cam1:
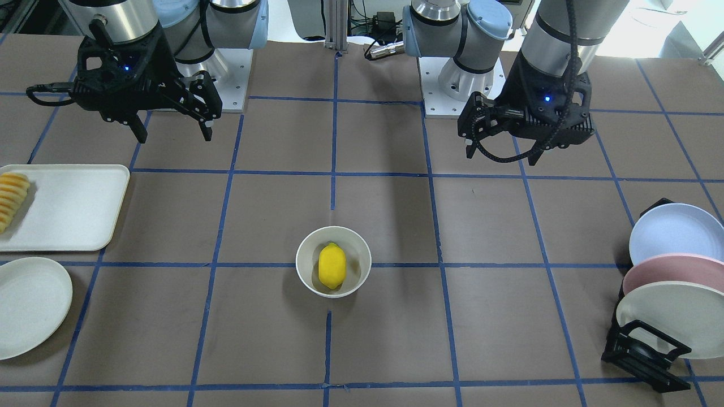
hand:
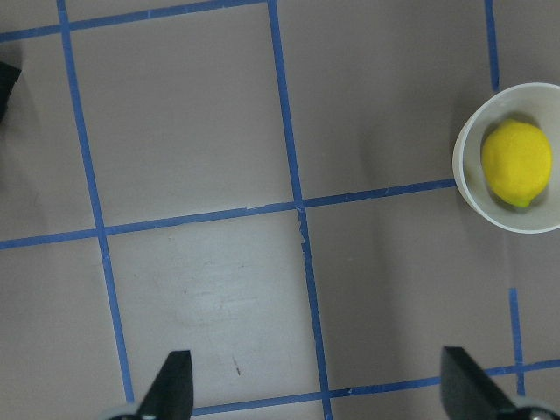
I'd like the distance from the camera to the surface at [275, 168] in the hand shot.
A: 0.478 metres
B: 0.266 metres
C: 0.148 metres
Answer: A
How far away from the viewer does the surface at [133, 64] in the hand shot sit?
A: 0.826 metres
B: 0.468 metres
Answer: B
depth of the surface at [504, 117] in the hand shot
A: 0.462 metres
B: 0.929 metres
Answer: A
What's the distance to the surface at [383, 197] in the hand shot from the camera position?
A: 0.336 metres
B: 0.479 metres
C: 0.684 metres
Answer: B
